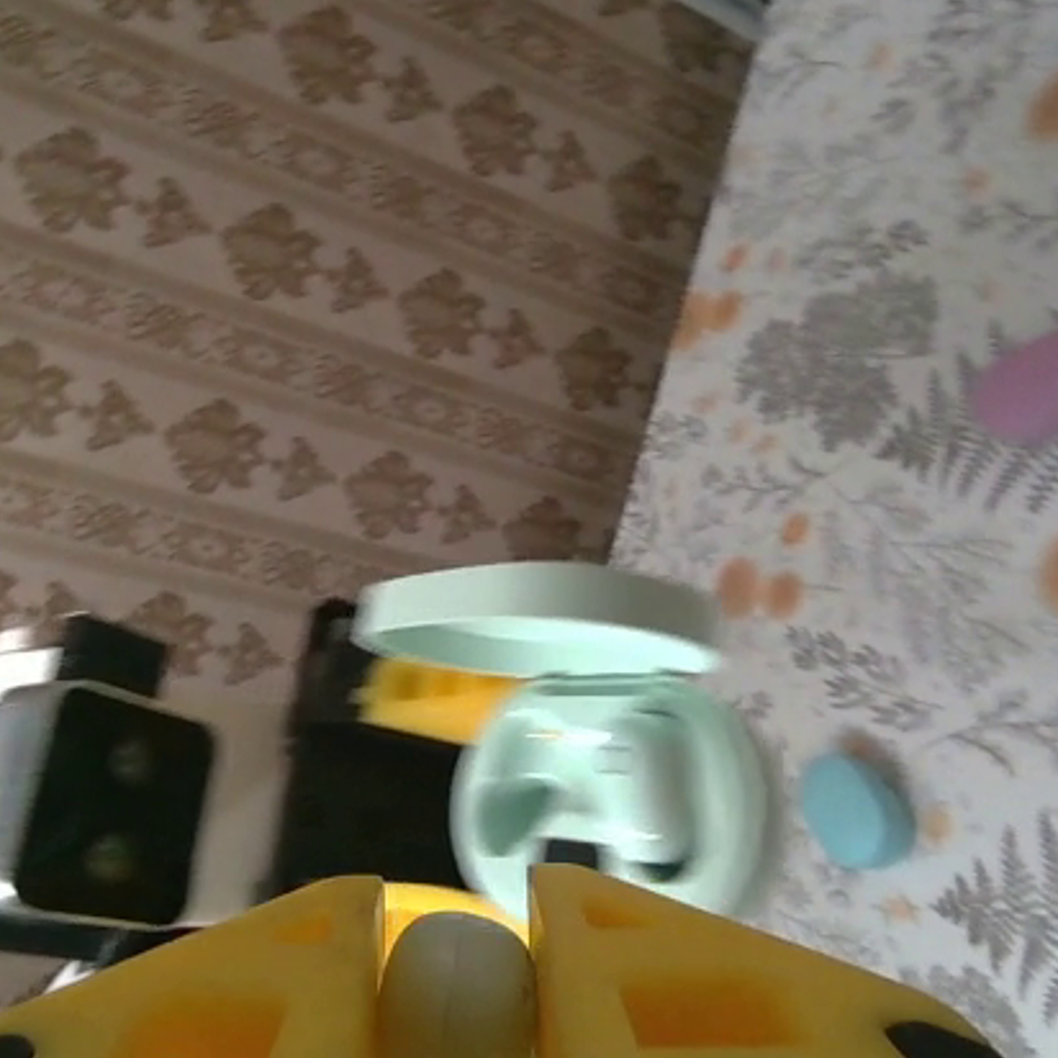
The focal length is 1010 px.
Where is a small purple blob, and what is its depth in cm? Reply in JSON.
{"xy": [1046, 383], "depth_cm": 43.4}
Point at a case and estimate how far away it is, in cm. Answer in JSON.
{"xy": [615, 792], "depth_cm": 14.6}
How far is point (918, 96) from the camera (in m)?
0.578
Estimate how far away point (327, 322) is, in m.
0.727
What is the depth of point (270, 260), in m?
0.705
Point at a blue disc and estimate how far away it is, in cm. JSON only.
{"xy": [856, 812], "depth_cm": 47.0}
